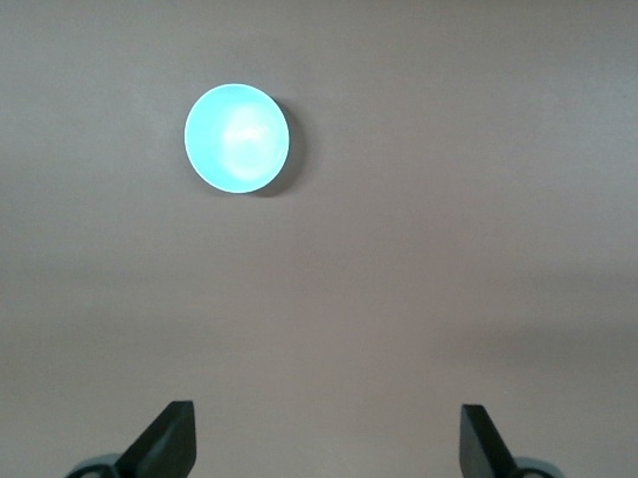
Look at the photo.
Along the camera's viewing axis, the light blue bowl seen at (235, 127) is 54.3 cm out.
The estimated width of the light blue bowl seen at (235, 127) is 11.8 cm.
